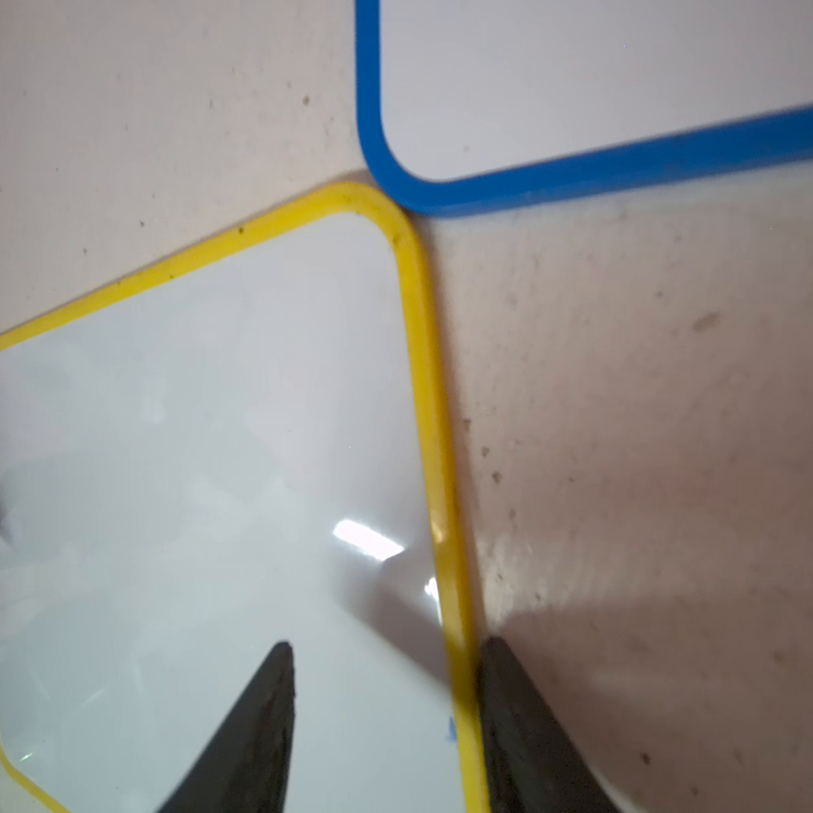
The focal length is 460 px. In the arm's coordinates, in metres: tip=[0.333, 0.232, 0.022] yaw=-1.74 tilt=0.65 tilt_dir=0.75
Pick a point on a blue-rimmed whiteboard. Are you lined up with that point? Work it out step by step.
Blue-rimmed whiteboard: pixel (524, 103)
Spot straight below the gripper: (430, 627)
Offset right in the image ≈ 0.022 m
Offset up in the image ≈ 0.103 m
Image right, in the arm's axes = (cos(yaw), sin(yaw)) = (cos(-1.74), sin(-1.74)) = (-0.168, -0.986)
Image up, in the arm's axes = (-sin(yaw), cos(yaw)) = (0.986, -0.168)
Move = offset right * image right + offset up * image up = 0.022 * (-0.168, -0.986) + 0.103 * (0.986, -0.168) = (0.098, -0.039) m
Target = tip + move = (0.333, 0.232) + (0.098, -0.039) = (0.431, 0.193) m
Distance to move = sqrt(0.098^2 + (-0.039)^2) = 0.105 m
Lined up (within 0.02 m)? 0.105 >= 0.02, so no
